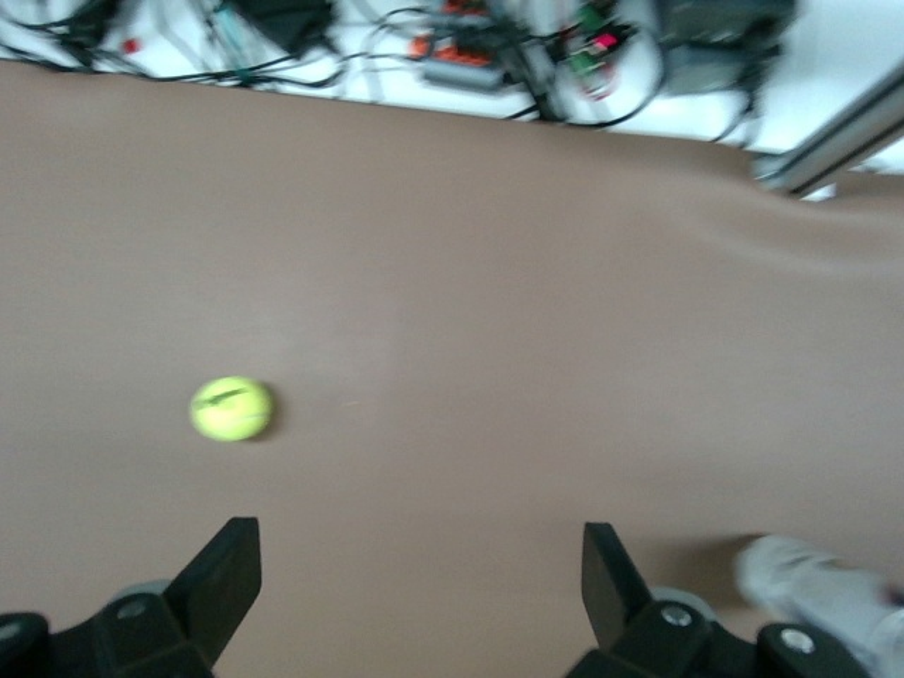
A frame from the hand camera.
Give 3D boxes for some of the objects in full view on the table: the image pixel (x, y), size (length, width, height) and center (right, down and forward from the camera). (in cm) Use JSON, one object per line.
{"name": "yellow tennis ball", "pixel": [232, 408], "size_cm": [7.7, 6.6, 5.5], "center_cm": [-23.2, 7.4, 59.1]}

